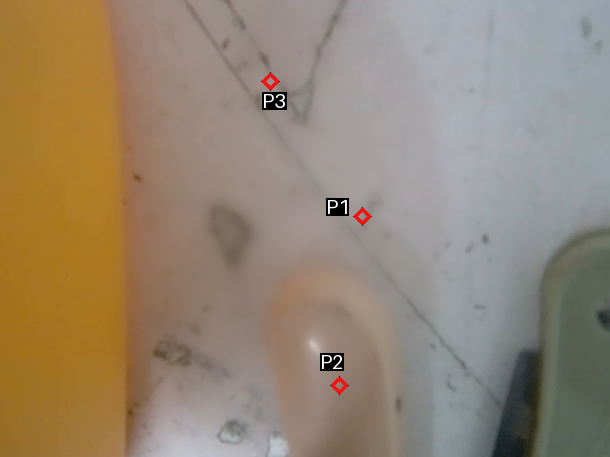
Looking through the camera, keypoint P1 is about 7.8 centimeters away.
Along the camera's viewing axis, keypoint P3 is 7.7 centimeters out.
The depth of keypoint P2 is 7.5 centimeters.
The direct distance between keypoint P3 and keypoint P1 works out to 2.5 centimeters.
